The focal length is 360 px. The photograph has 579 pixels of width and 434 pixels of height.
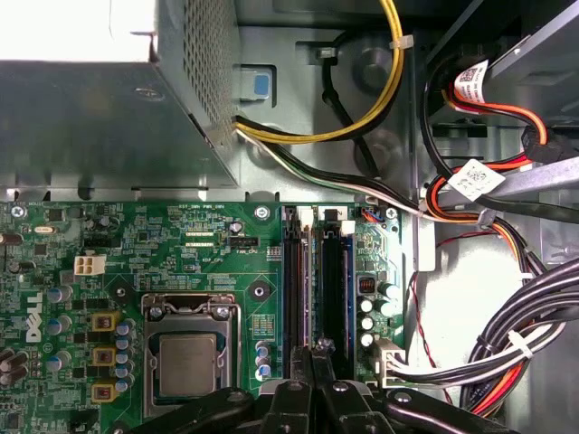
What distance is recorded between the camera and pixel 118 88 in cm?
6.9

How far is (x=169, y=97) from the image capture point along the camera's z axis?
7.4 centimetres

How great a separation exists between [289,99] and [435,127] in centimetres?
8.8

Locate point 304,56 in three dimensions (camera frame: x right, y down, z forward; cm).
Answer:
(1.0, -10.0, 21.7)

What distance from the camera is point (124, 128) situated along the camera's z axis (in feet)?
0.31

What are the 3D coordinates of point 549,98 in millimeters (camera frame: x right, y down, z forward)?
(125, -59, 169)

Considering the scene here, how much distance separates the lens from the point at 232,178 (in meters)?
0.18

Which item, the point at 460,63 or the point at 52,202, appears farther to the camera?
the point at 52,202

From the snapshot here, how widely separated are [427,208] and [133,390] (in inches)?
7.26

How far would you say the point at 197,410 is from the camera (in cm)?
9.0

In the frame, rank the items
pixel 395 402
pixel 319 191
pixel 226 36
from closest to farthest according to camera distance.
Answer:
pixel 395 402, pixel 226 36, pixel 319 191

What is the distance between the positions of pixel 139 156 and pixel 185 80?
0.06m

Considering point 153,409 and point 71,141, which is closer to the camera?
point 71,141

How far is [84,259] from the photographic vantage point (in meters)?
0.18

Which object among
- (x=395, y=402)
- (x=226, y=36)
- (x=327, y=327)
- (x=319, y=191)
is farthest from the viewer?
(x=319, y=191)

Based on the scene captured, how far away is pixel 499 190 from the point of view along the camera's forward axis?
13.1 centimetres

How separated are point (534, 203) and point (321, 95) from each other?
12.8cm

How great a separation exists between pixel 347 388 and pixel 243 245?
0.11 meters

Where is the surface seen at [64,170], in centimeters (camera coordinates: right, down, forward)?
(-9.6, -2.2, 15.3)

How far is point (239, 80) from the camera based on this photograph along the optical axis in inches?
8.06

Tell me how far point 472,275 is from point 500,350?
0.236ft

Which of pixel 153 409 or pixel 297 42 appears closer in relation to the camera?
pixel 153 409

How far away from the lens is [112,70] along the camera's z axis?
0.06m
